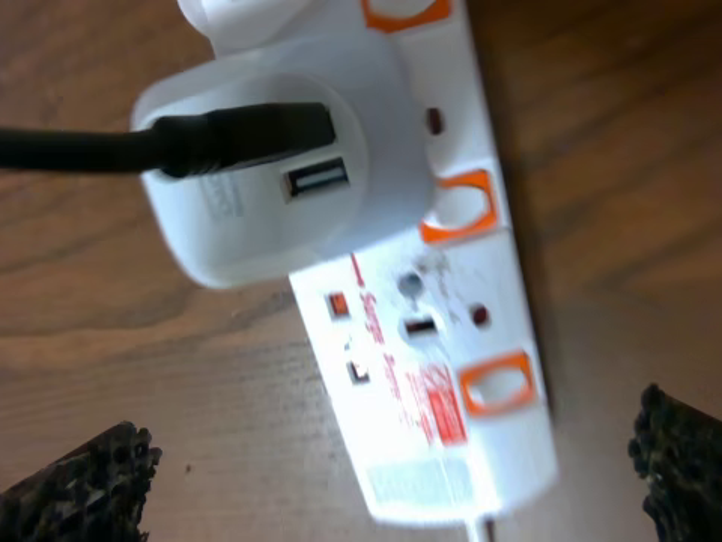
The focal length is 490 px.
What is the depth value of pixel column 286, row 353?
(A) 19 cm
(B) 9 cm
A
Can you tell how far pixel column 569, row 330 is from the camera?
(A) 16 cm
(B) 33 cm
A
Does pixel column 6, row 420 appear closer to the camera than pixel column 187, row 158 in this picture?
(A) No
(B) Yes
A
